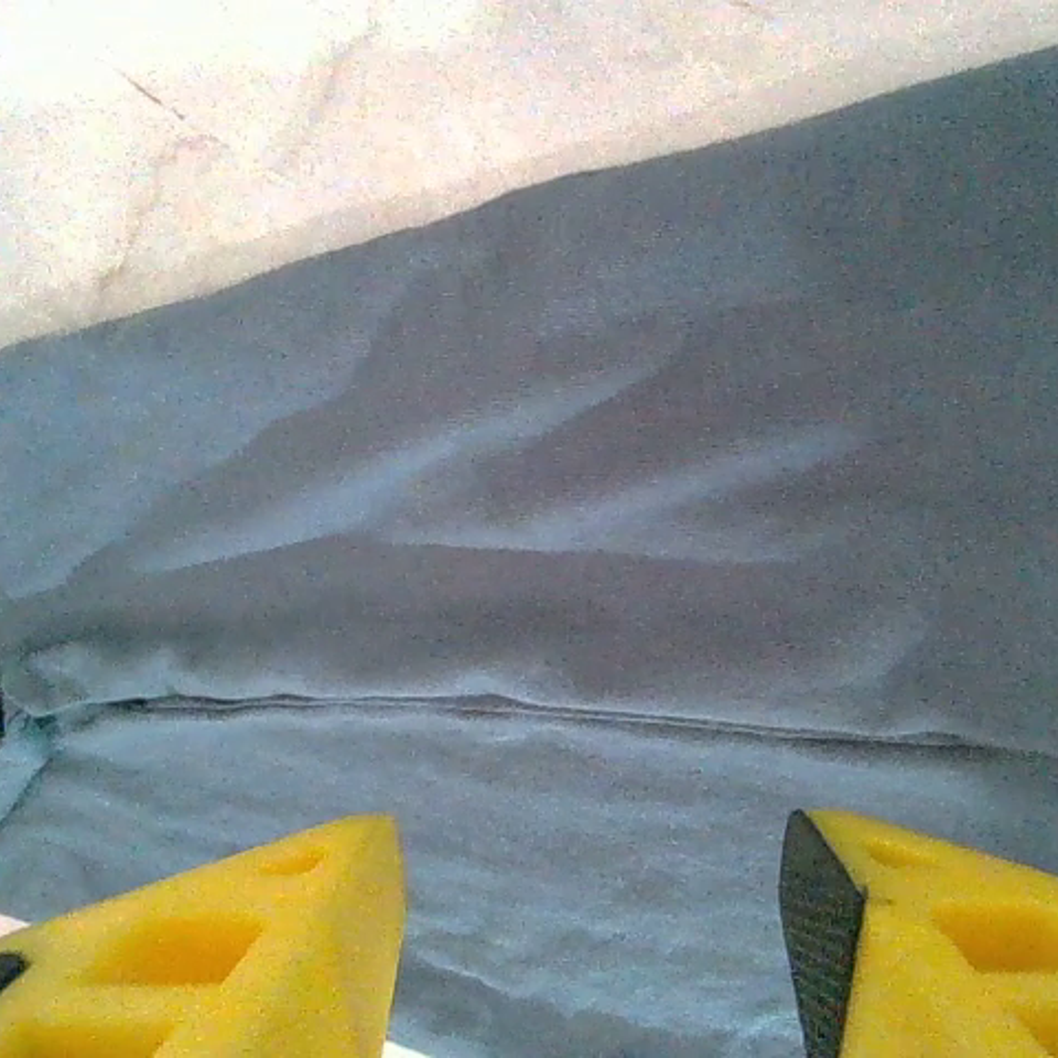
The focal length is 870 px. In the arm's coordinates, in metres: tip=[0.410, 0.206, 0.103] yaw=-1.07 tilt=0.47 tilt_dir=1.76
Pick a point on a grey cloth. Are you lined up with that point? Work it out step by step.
Grey cloth: pixel (865, 424)
Going straight down, the gripper lands at: (789, 580)
Gap right in the image ≈ 0.011 m
Gap up in the image ≈ 0.031 m
Image right, in the arm's axes = (cos(yaw), sin(yaw)) = (cos(-1.07), sin(-1.07)) = (0.480, -0.877)
Image up, in the arm's axes = (-sin(yaw), cos(yaw)) = (0.877, 0.480)
Move = gap right * image right + gap up * image up = 0.011 * (0.480, -0.877) + 0.031 * (0.877, 0.480) = (0.032, 0.005) m
New position = tip + move = (0.410, 0.206) + (0.032, 0.005) = (0.442, 0.211) m
Length of the move = sqrt(0.032^2 + 0.005^2) = 0.032 m
Lined up (within 0.02 m)? 0.032 >= 0.02, so no
